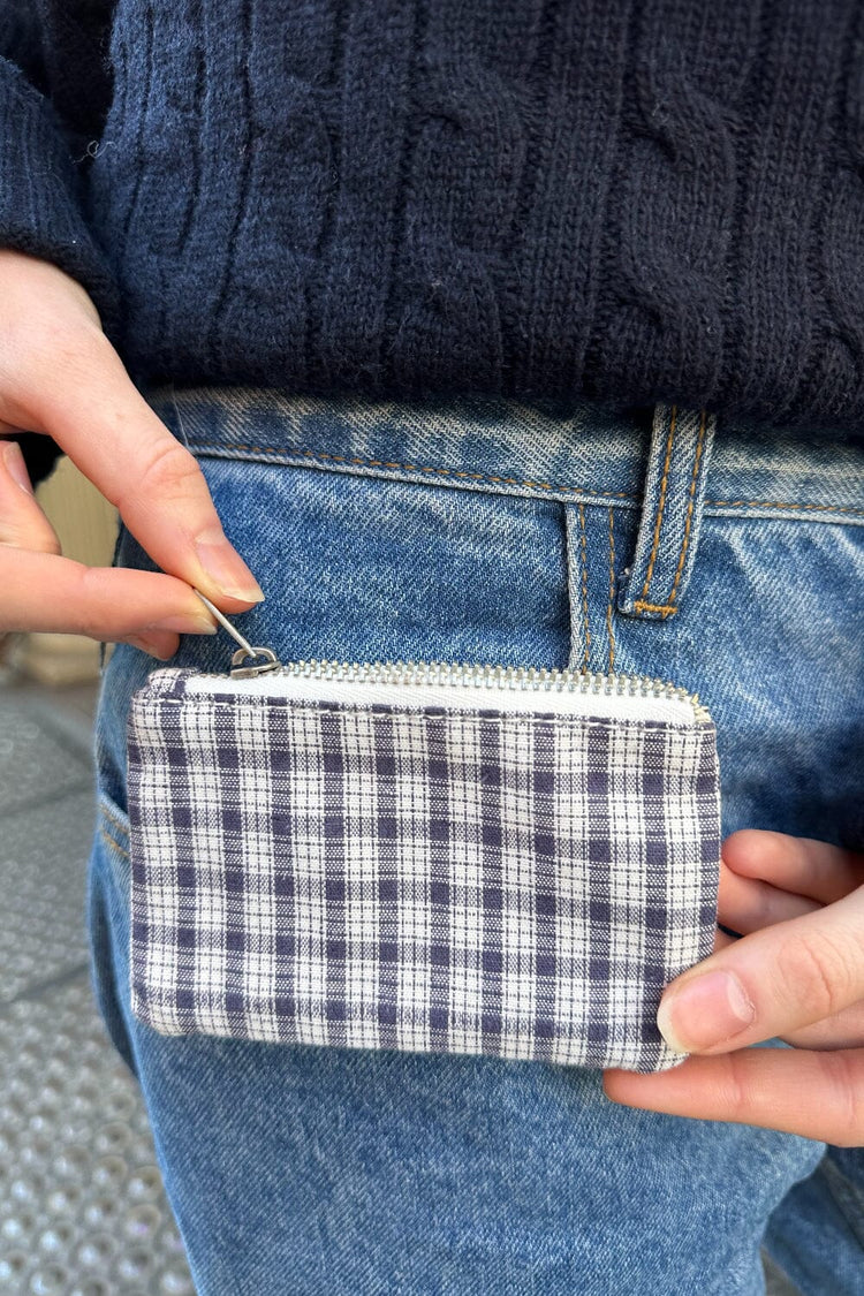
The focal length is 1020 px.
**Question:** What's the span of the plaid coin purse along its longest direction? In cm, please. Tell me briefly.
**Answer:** Taking its longest dimension, the plaid coin purse measures about 12.5 cm.

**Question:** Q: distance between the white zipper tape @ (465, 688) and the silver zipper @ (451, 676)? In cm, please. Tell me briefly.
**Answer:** Going straight from the white zipper tape @ (465, 688) to the silver zipper @ (451, 676) covers 0.6 cm.

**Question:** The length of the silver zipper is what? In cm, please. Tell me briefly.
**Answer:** A ruler laid along the silver zipper would read about 10.6 cm.

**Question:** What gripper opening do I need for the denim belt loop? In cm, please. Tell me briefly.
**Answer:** The width of the denim belt loop is 1.3 cm.

